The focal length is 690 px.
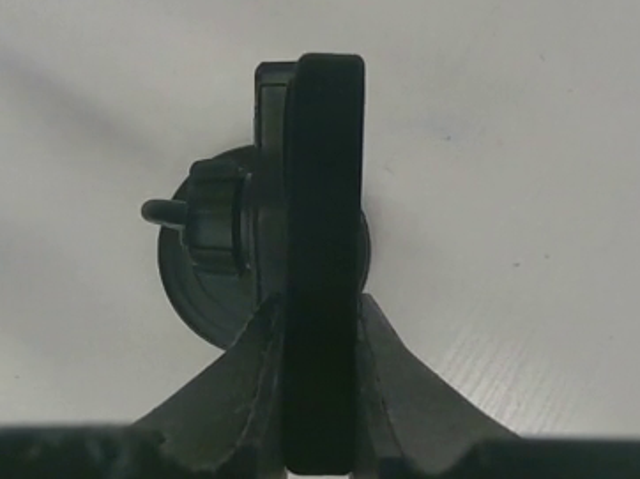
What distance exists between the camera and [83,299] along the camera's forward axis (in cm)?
38.0

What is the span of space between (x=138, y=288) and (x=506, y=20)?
25.3 centimetres

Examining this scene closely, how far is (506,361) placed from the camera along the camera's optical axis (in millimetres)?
355

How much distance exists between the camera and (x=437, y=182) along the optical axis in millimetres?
372

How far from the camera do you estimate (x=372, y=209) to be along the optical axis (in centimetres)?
37.3

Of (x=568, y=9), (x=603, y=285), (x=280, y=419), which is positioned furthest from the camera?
(x=568, y=9)

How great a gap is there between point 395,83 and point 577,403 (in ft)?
0.639

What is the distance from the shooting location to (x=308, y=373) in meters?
0.120

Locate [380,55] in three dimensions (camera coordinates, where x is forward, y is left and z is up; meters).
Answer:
(0.386, -0.034, 0.104)

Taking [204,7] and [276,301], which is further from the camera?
[204,7]

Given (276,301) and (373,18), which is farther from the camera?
(373,18)

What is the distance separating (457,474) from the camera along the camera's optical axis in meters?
0.041

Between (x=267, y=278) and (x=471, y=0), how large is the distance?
285mm

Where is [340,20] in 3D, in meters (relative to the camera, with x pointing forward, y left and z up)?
(0.392, -0.012, 0.125)

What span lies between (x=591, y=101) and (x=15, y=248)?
1.081 feet

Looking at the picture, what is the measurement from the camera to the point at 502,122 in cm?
37.4

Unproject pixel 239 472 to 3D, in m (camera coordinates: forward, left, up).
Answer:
(0.062, 0.007, -0.021)

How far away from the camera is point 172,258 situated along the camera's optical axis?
0.366 m

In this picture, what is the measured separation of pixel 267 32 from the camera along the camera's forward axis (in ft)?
1.293

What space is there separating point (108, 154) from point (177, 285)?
0.294 ft

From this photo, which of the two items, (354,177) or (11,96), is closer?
(354,177)

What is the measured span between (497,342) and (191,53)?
23.4cm

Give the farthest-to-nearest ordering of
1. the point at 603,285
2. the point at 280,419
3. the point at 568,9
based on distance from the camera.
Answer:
the point at 568,9, the point at 603,285, the point at 280,419
